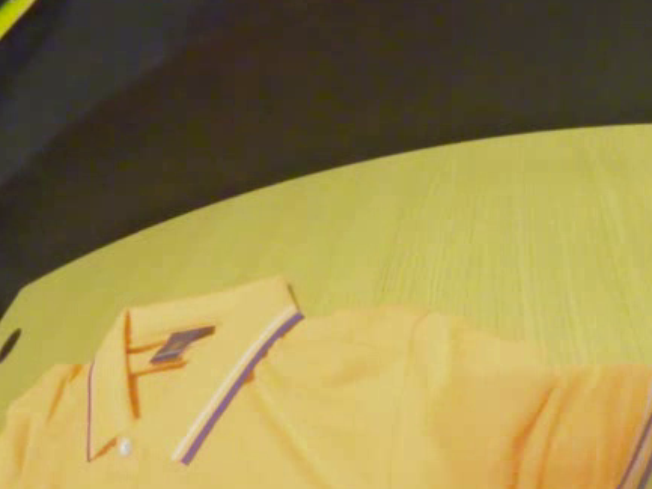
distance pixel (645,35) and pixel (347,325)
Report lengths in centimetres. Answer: 31.8 cm
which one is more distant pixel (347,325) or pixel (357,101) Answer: pixel (357,101)
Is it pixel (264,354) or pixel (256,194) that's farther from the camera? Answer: pixel (256,194)
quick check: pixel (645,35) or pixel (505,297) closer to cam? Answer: pixel (505,297)
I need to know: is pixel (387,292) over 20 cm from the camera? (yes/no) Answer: yes
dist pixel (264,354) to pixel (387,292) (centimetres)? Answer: 7.8 cm
